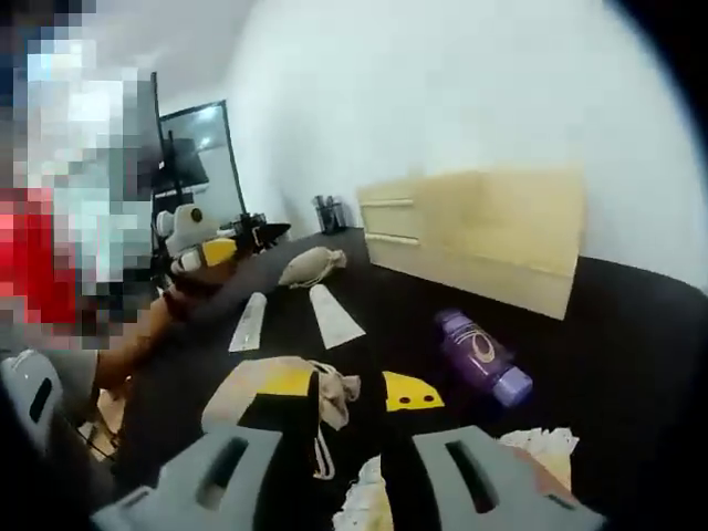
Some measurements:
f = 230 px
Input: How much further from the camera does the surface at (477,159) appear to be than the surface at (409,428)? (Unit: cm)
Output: 32.3 centimetres.
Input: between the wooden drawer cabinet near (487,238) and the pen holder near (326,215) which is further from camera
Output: The pen holder.
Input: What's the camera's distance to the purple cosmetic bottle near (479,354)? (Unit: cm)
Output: 14.0 centimetres.
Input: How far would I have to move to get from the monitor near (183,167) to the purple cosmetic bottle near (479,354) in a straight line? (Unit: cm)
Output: 145.5 centimetres.
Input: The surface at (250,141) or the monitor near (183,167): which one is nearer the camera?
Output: The monitor near (183,167).
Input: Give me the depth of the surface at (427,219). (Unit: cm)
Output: 29.5 centimetres.
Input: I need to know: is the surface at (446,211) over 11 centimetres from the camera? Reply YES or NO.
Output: YES.
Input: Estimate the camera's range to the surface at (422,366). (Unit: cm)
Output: 18.2 centimetres.
